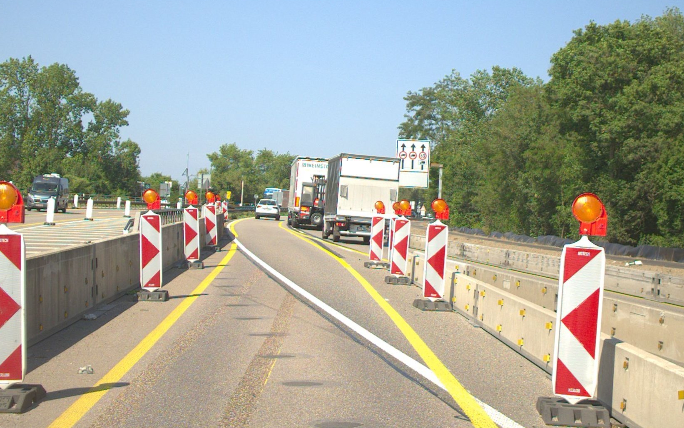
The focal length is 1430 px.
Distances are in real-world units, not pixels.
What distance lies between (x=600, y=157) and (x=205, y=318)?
5202cm

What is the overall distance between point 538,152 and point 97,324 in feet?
195

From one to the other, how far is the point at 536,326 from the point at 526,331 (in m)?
0.46

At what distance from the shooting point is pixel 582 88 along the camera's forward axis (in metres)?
63.9

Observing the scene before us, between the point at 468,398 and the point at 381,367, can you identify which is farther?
the point at 381,367

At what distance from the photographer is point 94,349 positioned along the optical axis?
13.7 metres

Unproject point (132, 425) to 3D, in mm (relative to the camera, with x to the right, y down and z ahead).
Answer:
(-1358, 1356, 9215)

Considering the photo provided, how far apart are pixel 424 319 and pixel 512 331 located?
240cm

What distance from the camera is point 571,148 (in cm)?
7287

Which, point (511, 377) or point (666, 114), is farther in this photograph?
point (666, 114)

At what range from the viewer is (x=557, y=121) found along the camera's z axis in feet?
248

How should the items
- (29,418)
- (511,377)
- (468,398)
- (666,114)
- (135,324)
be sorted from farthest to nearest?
(666,114) → (135,324) → (511,377) → (468,398) → (29,418)

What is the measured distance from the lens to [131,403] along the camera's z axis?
10.2m

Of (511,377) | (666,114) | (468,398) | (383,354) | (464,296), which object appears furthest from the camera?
(666,114)

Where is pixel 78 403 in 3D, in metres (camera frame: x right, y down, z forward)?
(-1.88, 1.34, 10.17)

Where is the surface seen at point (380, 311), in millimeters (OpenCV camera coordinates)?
(494, 1249, 18466)

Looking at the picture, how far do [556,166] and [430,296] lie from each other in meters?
52.7

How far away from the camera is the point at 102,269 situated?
17.7 metres

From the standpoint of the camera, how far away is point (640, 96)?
62.2 metres

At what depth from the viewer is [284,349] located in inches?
540

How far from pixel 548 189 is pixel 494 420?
2673 inches

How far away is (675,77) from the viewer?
6212cm

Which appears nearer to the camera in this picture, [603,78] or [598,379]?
[598,379]
